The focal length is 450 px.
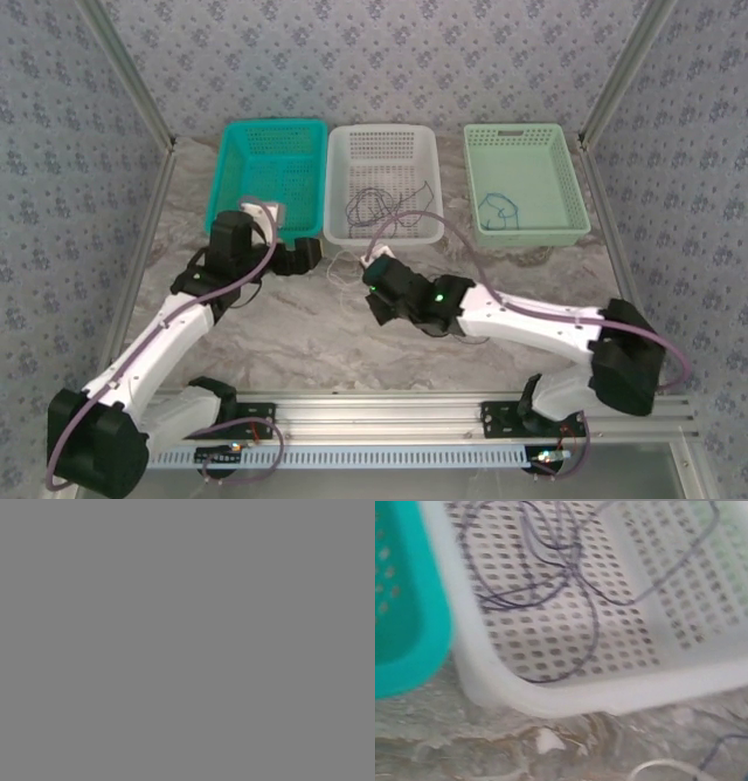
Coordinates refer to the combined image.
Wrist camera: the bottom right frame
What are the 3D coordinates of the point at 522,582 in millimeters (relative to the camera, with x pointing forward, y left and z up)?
(350, 31, 45)

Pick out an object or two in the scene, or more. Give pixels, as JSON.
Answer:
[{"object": "dark cable", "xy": [530, 556]}]

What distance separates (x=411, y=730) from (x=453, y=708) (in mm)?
32

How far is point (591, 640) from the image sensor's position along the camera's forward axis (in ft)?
1.175

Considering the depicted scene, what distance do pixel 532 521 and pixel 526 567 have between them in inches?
2.03

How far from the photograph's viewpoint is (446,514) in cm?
21.2

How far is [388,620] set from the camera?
0.202 metres

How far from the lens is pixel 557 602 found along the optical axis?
0.358m

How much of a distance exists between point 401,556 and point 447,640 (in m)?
0.045

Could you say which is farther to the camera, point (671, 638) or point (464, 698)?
point (671, 638)

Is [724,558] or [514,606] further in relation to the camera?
[724,558]

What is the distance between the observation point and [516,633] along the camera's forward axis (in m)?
0.325

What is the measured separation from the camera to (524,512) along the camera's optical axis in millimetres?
387

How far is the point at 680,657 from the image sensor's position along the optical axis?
38.8cm

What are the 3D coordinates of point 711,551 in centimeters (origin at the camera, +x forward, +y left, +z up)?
(37.6, -11.7, 7.0)

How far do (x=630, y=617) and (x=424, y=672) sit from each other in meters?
0.252

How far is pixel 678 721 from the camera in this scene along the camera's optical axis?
374mm
